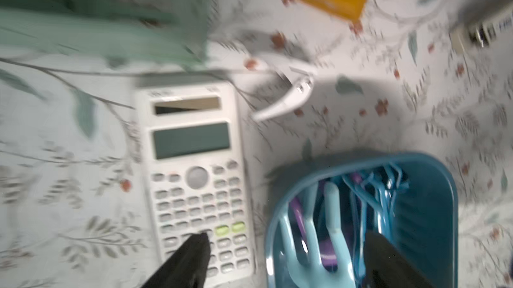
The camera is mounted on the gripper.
<question>Straight-line distance, gripper fingertips to the calculator? No need to be exact.</question>
<answer>approximately 11 cm</answer>
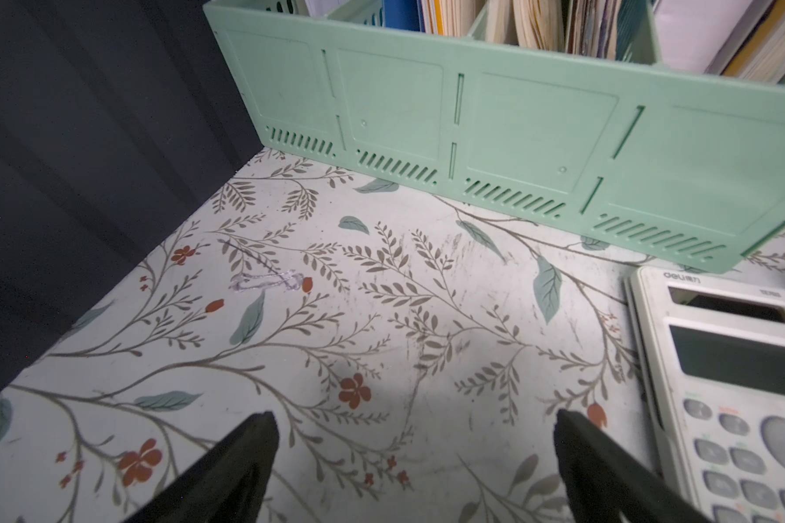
<question>Straight-line distance, gripper fingertips to the calculator? No need to be exact.</question>
<answer>approximately 15 cm</answer>
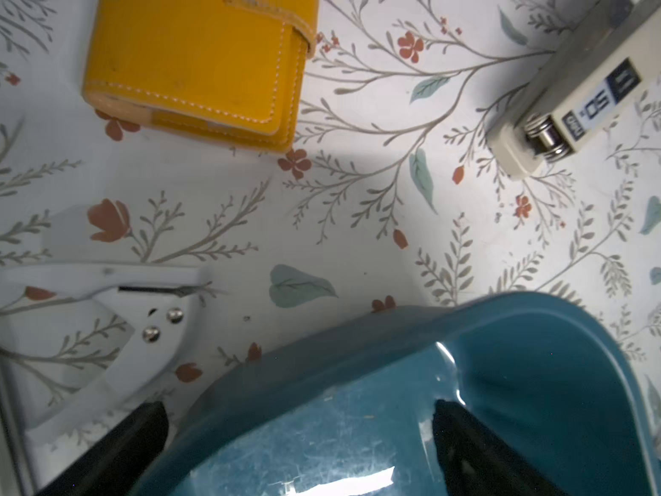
<question>Straight-line distance, gripper fingertips to the yellow wallet? No need to be exact.</question>
<answer>approximately 12 cm</answer>
